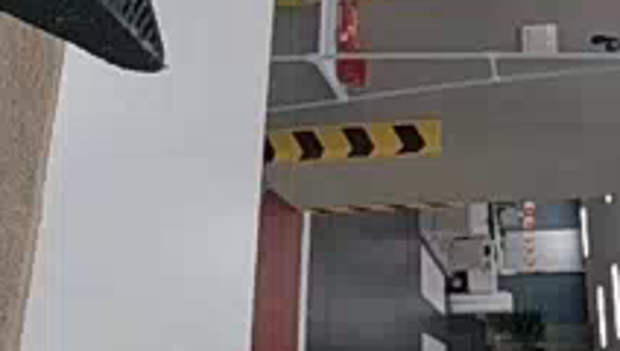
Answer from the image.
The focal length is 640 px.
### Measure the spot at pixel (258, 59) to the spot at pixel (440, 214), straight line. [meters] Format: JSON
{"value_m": 6.65}

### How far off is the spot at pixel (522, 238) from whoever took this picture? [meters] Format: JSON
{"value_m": 12.66}

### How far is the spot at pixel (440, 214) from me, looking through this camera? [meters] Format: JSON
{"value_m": 7.13}

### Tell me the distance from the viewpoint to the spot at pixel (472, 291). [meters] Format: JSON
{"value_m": 9.13}

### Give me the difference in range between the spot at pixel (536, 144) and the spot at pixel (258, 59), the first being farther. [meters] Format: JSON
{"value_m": 1.53}

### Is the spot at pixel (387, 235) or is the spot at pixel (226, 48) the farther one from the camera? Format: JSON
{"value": "spot at pixel (387, 235)"}

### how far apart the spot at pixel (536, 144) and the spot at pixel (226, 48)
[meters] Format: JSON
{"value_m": 1.84}

